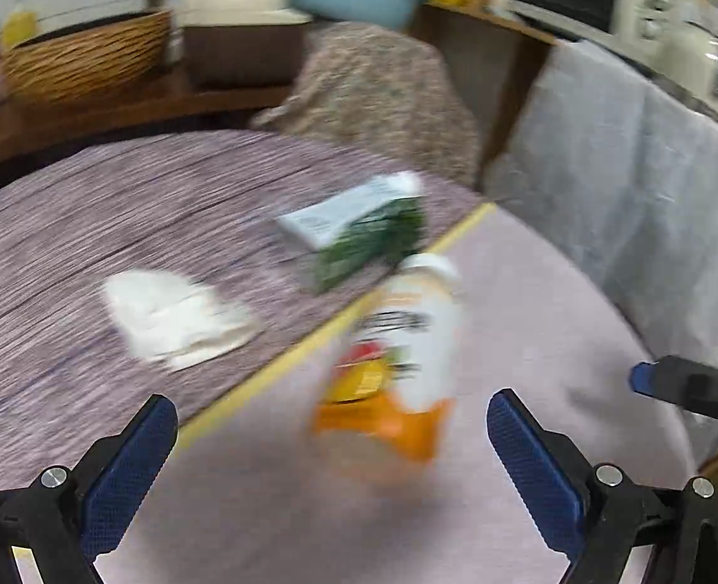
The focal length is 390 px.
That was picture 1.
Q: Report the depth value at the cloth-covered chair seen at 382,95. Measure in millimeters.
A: 711 mm.
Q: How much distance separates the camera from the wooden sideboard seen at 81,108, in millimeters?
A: 482 mm.
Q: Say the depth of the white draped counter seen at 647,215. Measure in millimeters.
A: 523 mm.
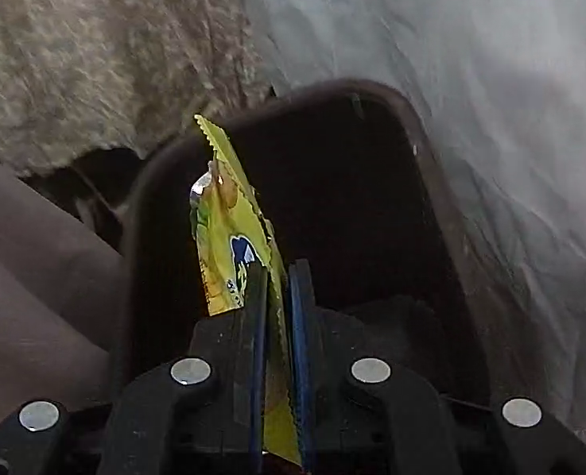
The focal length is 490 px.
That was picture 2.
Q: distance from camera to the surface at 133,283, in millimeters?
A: 296 mm.
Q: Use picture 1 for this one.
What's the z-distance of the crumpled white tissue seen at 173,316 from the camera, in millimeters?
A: 206 mm.
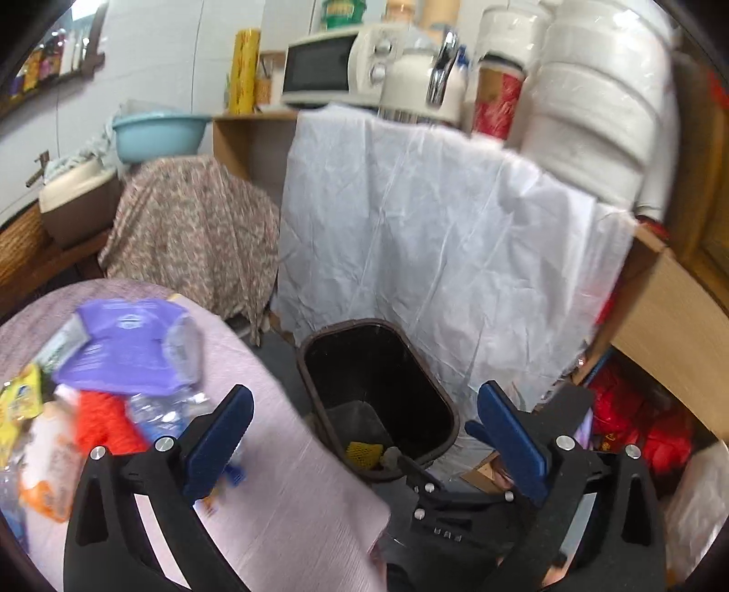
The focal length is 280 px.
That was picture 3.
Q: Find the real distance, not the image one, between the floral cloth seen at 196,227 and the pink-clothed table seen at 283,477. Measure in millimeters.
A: 710 mm.
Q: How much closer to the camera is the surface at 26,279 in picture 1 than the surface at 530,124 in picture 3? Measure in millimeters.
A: 100 mm.
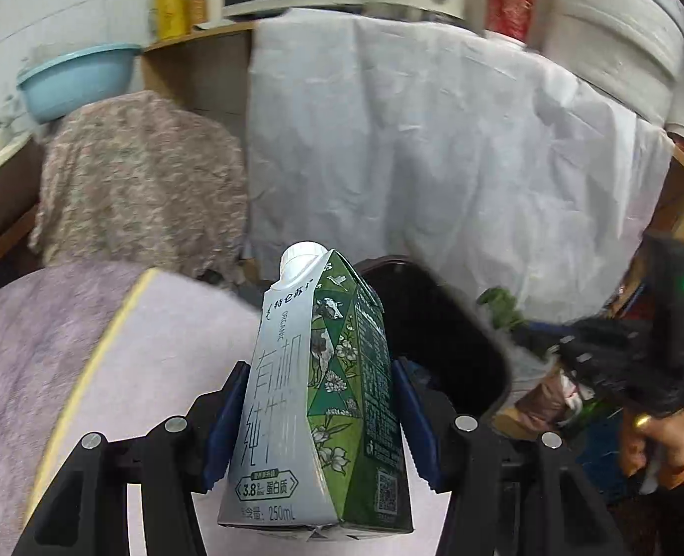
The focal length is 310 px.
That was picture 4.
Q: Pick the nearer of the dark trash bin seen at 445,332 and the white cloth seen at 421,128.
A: The white cloth.
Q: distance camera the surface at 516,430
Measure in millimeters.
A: 666 mm.
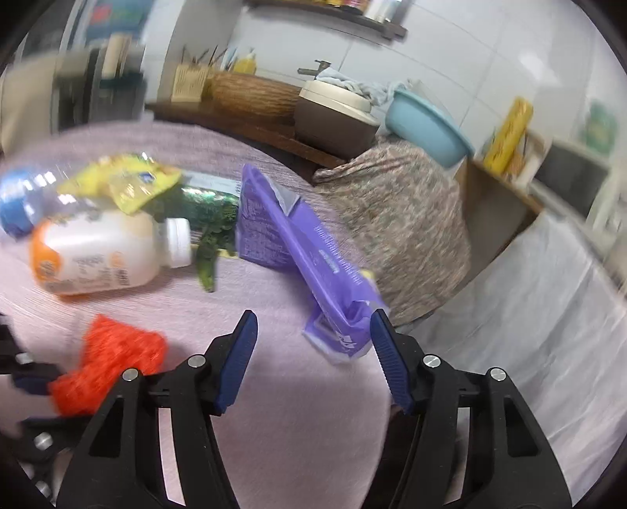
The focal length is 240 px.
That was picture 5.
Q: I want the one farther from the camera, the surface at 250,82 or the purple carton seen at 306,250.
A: The surface at 250,82.
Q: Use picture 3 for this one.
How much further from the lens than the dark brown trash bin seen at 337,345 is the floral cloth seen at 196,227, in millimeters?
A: 99 mm.
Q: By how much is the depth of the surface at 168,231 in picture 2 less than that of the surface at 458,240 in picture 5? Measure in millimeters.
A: 344 mm.
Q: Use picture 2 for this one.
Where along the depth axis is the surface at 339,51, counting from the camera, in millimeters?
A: 420 mm.
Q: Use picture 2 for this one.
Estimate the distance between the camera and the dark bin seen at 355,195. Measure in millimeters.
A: 385 mm.
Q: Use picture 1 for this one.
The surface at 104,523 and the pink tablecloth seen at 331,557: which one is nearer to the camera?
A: The surface at 104,523.
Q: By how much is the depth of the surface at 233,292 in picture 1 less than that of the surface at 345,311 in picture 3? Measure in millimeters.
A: 418 mm.
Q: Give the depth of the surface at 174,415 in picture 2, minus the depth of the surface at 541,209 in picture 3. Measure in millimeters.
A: -253 mm.
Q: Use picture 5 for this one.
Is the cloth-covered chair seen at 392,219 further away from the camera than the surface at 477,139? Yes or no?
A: No.
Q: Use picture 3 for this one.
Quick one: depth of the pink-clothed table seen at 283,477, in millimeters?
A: 183 mm.
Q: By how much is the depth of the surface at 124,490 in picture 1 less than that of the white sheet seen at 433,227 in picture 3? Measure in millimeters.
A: 374 mm.
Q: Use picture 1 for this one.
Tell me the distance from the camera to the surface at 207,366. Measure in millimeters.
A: 214 mm.
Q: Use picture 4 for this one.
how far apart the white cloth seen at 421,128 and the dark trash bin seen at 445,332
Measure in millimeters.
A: 326 mm.
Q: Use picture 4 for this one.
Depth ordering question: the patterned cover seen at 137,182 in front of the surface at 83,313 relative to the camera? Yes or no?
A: No.
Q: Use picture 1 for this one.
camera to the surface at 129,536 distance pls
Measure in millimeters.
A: 135 mm.
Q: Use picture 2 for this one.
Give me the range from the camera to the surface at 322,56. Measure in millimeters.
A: 455 mm.
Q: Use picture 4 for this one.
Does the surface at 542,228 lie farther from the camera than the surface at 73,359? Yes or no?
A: Yes.
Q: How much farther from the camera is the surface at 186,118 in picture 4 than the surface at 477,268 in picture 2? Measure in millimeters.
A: 384 mm.
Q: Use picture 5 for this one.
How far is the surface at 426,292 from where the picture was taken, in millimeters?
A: 784 mm.
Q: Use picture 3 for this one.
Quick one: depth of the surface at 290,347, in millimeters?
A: 1115 mm.
